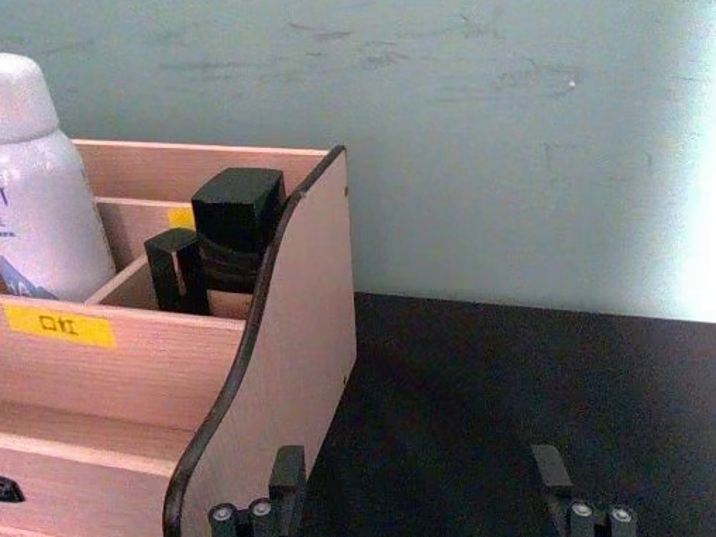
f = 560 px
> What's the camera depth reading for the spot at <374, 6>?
Approximately 33.9 centimetres.
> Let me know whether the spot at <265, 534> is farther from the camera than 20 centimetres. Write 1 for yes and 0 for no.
0
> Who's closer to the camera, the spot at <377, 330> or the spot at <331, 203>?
The spot at <331, 203> is closer to the camera.
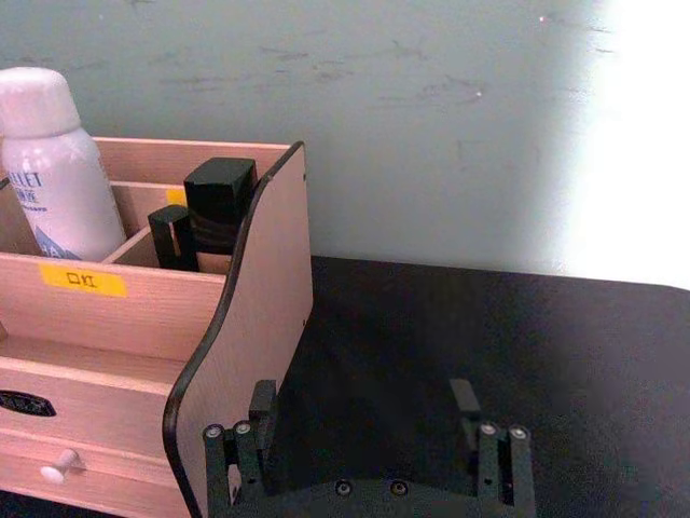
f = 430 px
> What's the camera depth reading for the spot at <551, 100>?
Approximately 32.4 centimetres.
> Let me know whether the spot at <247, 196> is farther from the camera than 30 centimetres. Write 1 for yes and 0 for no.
0
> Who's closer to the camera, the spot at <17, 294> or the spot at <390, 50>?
The spot at <17, 294> is closer to the camera.
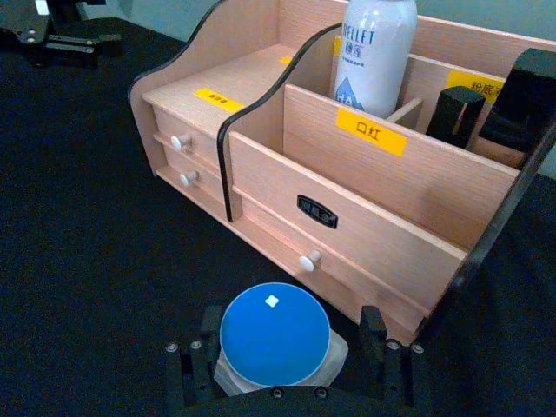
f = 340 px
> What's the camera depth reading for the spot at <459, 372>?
Approximately 20.1 centimetres.
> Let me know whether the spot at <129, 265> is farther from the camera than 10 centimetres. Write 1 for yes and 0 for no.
1
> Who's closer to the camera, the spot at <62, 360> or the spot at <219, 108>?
The spot at <62, 360> is closer to the camera.
